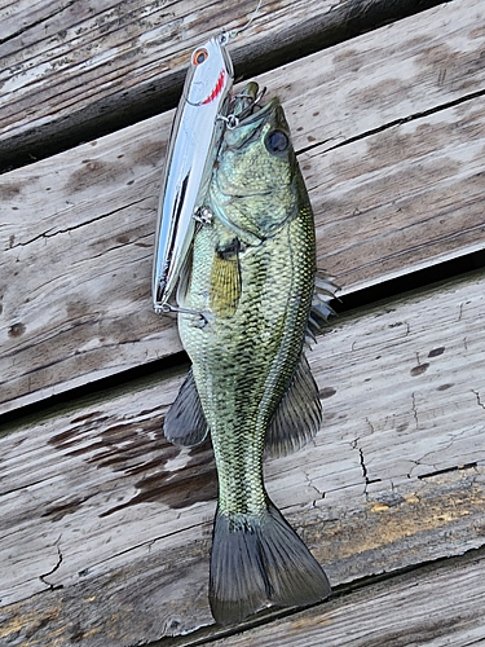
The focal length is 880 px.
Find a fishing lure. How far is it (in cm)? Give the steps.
Pixel: (189, 162)
Opposite edges: (158, 312), (220, 35)
Apparent span = sqrt((220 - 158)**2 + (312 - 35)**2) = 284 px
True span ~ 12.9 cm
Depth = focal length * true span / apparent span = 880 * 12.9 / 284 = 40.0 cm
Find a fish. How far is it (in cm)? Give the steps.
Pixel: (254, 360)
Opposite edges: (246, 616), (254, 104)
Apparent span = sqrt((254 - 246)**2 + (616 - 104)**2) = 512 px
True span ~ 23.7 cm
Depth = focal length * true span / apparent span = 880 * 23.7 / 512 = 40.7 cm
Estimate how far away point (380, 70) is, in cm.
44.5
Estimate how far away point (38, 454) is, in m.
0.464
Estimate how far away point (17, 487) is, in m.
0.465
